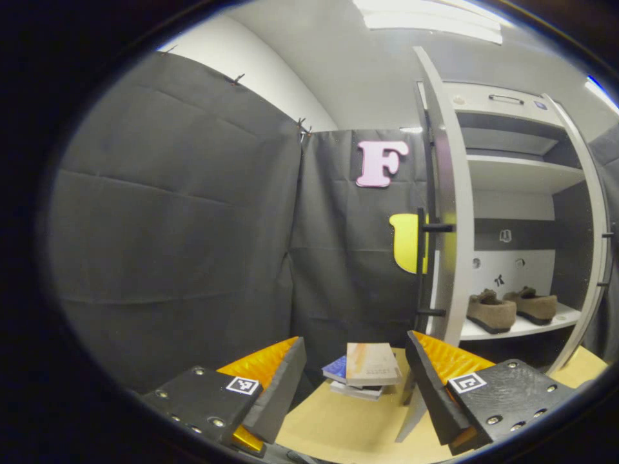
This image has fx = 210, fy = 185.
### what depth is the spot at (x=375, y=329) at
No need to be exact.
about 93cm

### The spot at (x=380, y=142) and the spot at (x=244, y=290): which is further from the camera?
the spot at (x=380, y=142)

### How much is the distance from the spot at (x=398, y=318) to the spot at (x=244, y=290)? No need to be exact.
about 77cm

